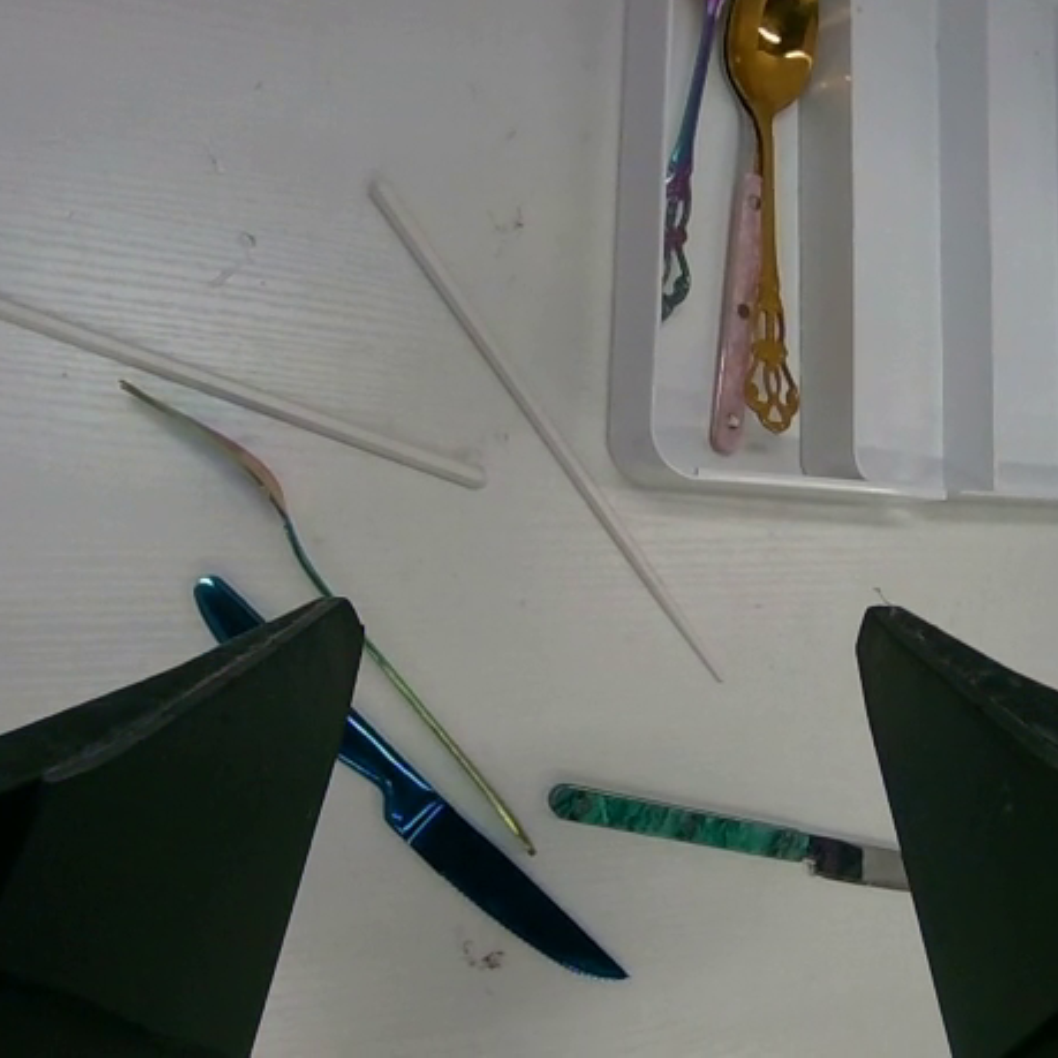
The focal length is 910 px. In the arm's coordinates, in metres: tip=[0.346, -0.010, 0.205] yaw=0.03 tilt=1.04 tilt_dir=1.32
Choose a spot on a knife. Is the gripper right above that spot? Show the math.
Knife: pixel (450, 844)
Where the gripper would land: (402, 611)
Gap right in the image: about 0.020 m
Gap up in the image: about -0.083 m
Image right, in the arm's axes = (cos(yaw), sin(yaw)) = (cos(0.03), sin(0.03)) = (1.000, 0.030)
Image up, in the arm's axes = (-sin(yaw), cos(yaw)) = (-0.030, 1.000)
Move = gap right * image right + gap up * image up = 0.020 * (1.000, 0.030) + (-0.083) * (-0.030, 1.000) = (0.022, -0.082) m
New position = tip + move = (0.346, -0.010) + (0.022, -0.082) = (0.368, -0.092) m
Distance to move = sqrt(0.022^2 + (-0.082)^2) = 0.085 m
Lined up (within 0.02 m)? 0.085 >= 0.02, so no
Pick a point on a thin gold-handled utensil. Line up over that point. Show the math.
Thin gold-handled utensil: pixel (250, 464)
Where the gripper would land: (402, 611)
Gap right in the image: about -0.052 m
Gap up in the image: about 0.049 m
Image right, in the arm's axes = (cos(yaw), sin(yaw)) = (cos(0.03), sin(0.03)) = (1.000, 0.030)
Image up, in the arm's axes = (-sin(yaw), cos(yaw)) = (-0.030, 1.000)
Move = gap right * image right + gap up * image up = -0.052 * (1.000, 0.030) + 0.049 * (-0.030, 1.000) = (-0.053, 0.047) m
New position = tip + move = (0.346, -0.010) + (-0.053, 0.047) = (0.293, 0.037) m
Distance to move = sqrt((-0.053)^2 + 0.047^2) = 0.071 m
Lined up before moving (within 0.02 m)? 0.071 >= 0.02, so no
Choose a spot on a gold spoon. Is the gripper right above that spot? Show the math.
Gold spoon: pixel (773, 14)
Where the gripper would land: (402, 611)
Gap right in the image: about 0.132 m
Gap up in the image: about 0.238 m
Image right, in the arm's axes = (cos(yaw), sin(yaw)) = (cos(0.03), sin(0.03)) = (1.000, 0.030)
Image up, in the arm's axes = (-sin(yaw), cos(yaw)) = (-0.030, 1.000)
Move = gap right * image right + gap up * image up = 0.132 * (1.000, 0.030) + 0.238 * (-0.030, 1.000) = (0.125, 0.242) m
New position = tip + move = (0.346, -0.010) + (0.125, 0.242) = (0.471, 0.232) m
Distance to move = sqrt(0.125^2 + 0.242^2) = 0.272 m
Lined up (within 0.02 m)? 0.272 >= 0.02, so no
